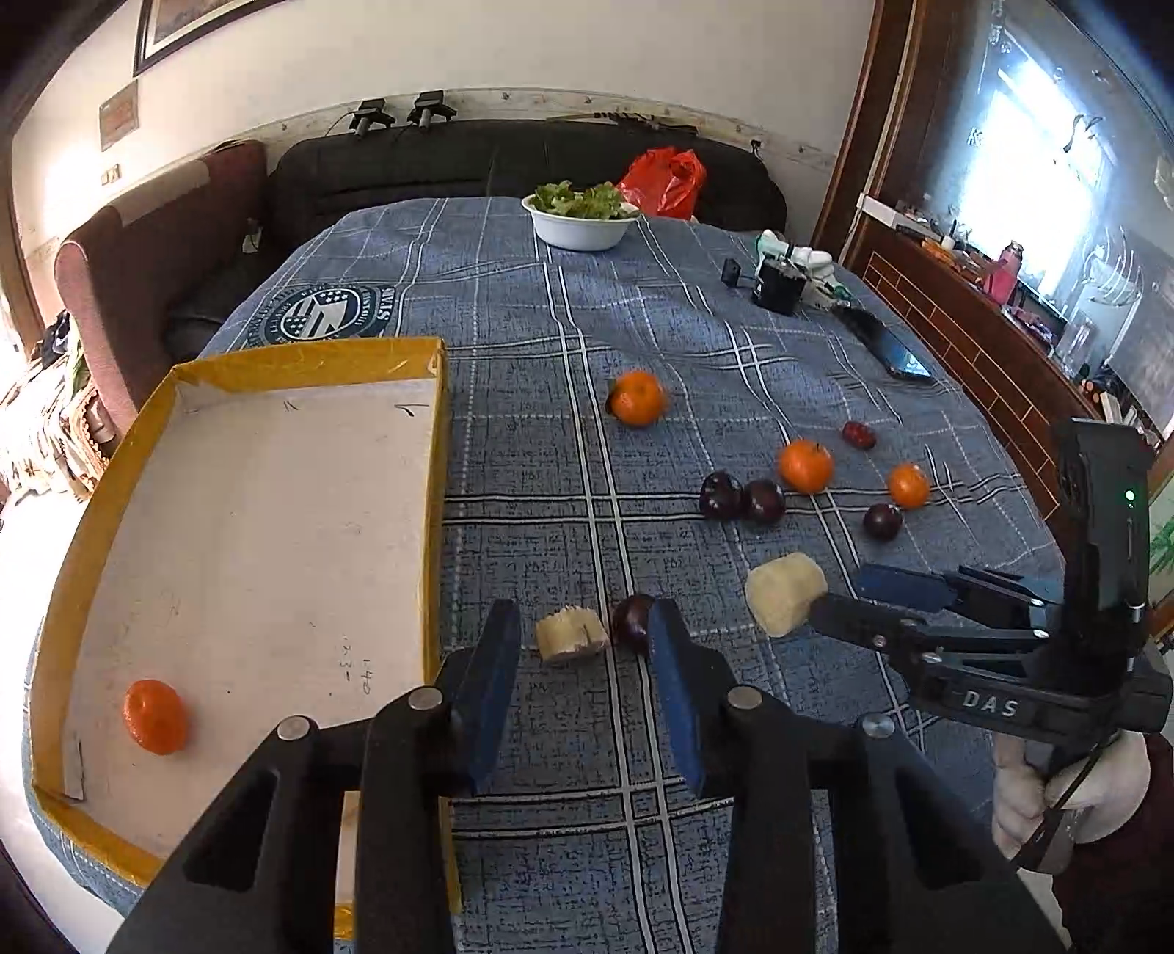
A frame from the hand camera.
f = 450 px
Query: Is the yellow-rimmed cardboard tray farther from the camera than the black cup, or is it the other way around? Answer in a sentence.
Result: That's the black cup.
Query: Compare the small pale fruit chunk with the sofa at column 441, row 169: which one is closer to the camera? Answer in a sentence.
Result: The small pale fruit chunk is the nearer one.
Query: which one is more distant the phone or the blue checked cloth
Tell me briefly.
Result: The phone, I'd say.
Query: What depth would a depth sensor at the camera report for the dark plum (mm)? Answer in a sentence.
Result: The camera is 191 mm from the dark plum.
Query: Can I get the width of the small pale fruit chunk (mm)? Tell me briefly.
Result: Close to 29 mm.
